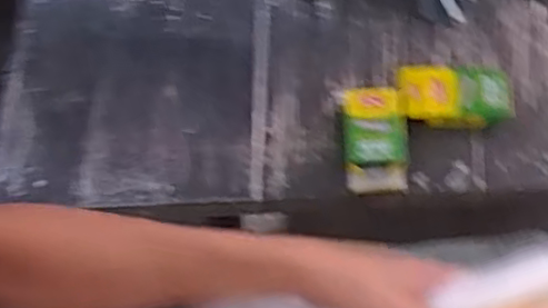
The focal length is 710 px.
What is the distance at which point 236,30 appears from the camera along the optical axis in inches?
47.87

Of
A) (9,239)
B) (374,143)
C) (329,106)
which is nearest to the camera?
(9,239)

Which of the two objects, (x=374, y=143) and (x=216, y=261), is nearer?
(x=216, y=261)

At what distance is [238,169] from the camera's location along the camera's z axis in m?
1.023

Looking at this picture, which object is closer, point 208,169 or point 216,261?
point 216,261

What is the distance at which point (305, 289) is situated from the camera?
0.512m

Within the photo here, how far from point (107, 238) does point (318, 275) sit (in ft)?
0.495

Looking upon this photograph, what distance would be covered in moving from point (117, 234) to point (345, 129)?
52.6 cm

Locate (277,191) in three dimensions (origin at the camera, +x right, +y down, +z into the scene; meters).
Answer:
(0.005, 0.053, 0.997)

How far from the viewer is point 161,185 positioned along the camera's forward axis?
103.1 cm

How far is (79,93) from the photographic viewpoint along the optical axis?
1.099 meters

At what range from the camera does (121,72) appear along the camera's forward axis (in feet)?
3.737

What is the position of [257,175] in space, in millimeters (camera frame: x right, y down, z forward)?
(-24, 30, 1024)

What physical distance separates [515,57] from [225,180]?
472 mm

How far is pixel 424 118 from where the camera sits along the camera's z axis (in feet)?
3.189

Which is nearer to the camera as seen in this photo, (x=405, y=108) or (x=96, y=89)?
(x=405, y=108)

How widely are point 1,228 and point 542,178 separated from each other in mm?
712

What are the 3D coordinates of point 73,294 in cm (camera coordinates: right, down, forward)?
(-13.7, 9.6, 49.8)

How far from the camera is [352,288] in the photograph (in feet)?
1.681

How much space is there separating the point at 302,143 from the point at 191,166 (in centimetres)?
17.0

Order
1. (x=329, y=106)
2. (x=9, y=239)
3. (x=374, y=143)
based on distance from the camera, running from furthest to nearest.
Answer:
(x=329, y=106), (x=374, y=143), (x=9, y=239)

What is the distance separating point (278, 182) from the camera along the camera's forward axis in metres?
1.020

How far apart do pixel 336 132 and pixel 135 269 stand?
1.782 feet
